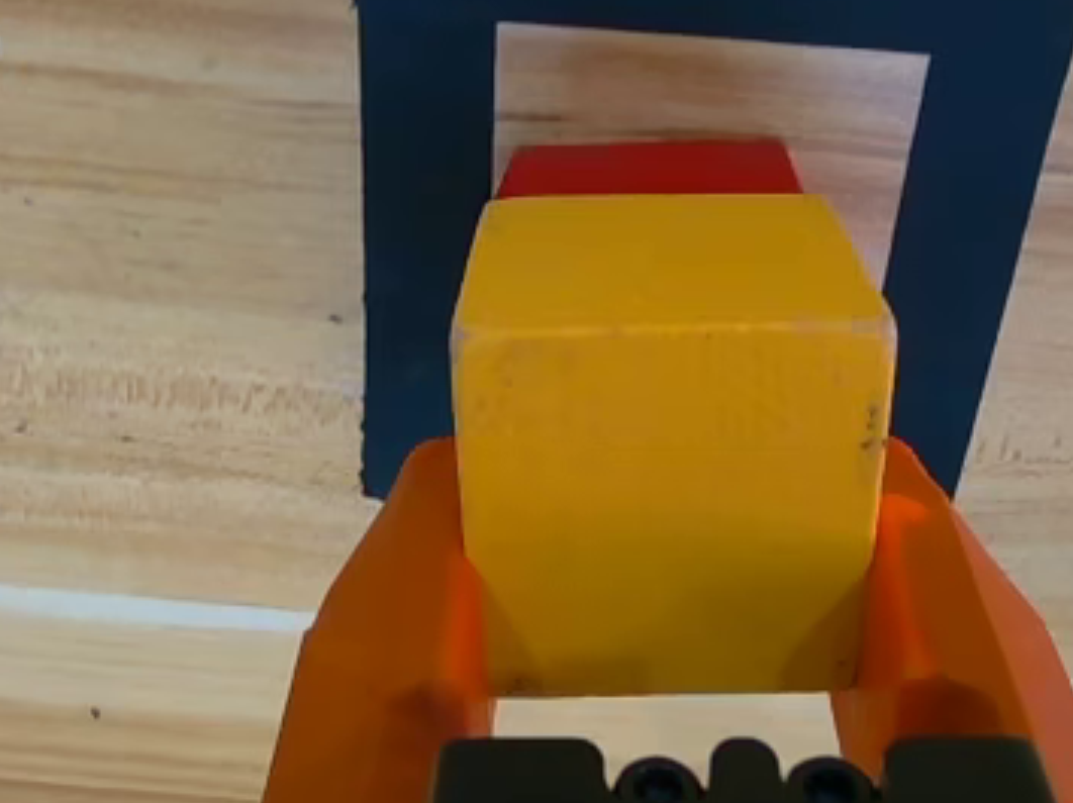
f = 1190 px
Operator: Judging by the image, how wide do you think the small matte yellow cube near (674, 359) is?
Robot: 3.9 cm
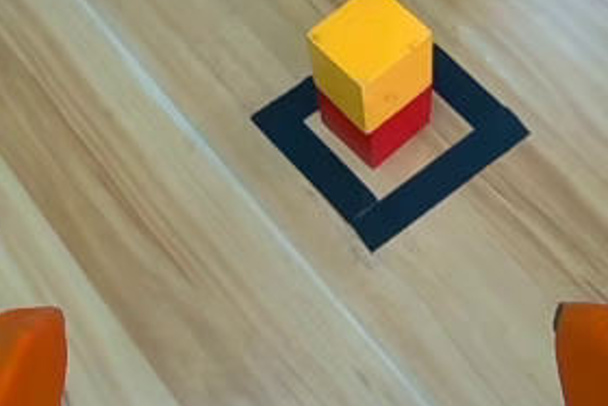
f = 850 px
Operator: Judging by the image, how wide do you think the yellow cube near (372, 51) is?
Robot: 5.2 cm
